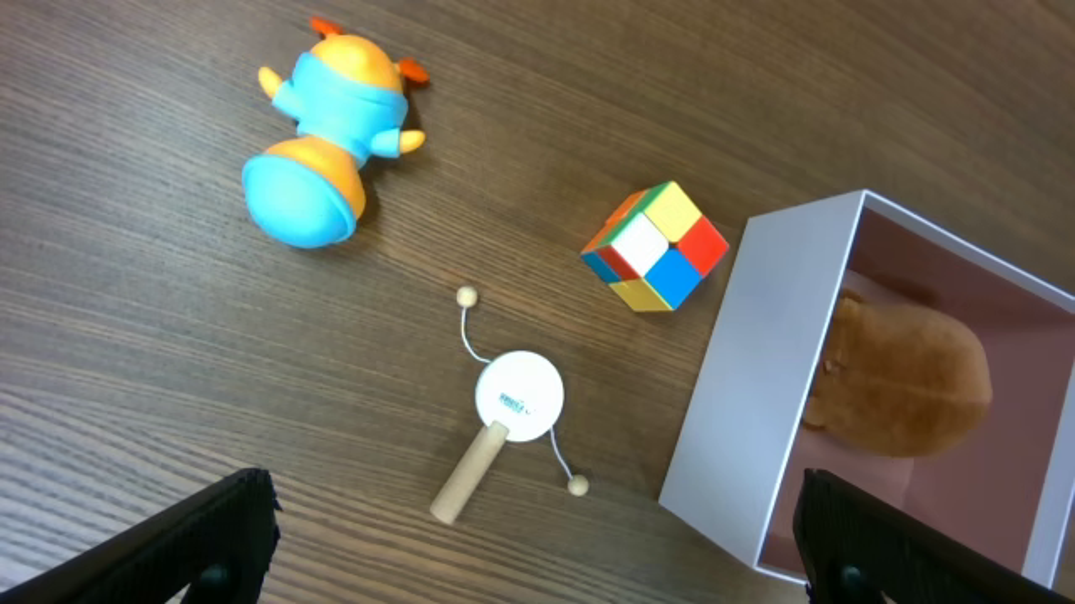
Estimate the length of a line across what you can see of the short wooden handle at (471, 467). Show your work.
Real span ≈ 5.7 cm
Opposite edges: (438, 519), (500, 424)
Span in the image = sqrt((500 - 438)^2 + (519 - 424)^2) = 113 px
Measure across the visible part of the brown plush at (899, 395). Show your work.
Real span ≈ 9.0 cm
Opposite edges: (883, 453), (926, 307)
Span in the image = sqrt((926 - 883)^2 + (453 - 307)^2) = 152 px
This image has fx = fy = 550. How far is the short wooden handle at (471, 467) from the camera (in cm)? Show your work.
Depth = focal length * real span / span in the image = 550 * 5.7 / 113 = 27.7 cm
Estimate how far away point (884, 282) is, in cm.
36.1
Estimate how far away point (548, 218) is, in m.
0.32
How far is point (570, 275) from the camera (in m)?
0.32
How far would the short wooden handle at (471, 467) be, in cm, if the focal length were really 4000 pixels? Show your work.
Depth = focal length * real span / span in the image = 4000 * 5.7 / 113 = 201.8 cm
